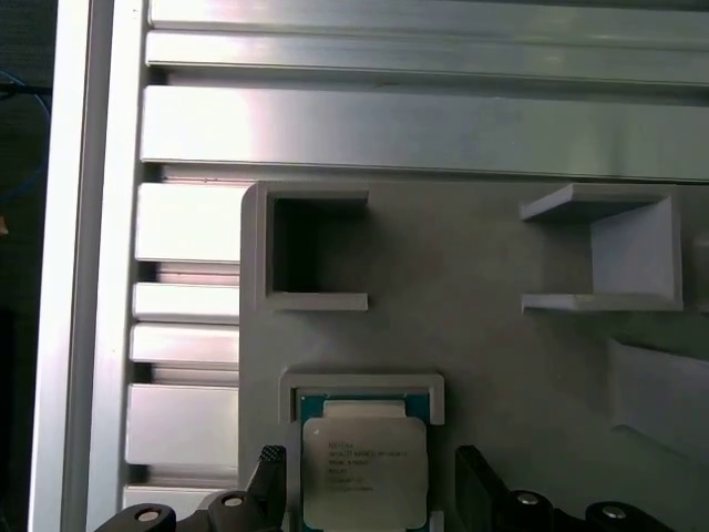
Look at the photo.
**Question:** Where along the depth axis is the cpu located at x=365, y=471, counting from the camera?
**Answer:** 5.9 inches

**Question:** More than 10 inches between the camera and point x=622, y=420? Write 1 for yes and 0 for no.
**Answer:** 0

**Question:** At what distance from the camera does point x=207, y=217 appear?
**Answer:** 6.8 inches

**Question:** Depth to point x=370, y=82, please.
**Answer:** 7.0 inches

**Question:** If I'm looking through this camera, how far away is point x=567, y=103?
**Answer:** 6.9 inches

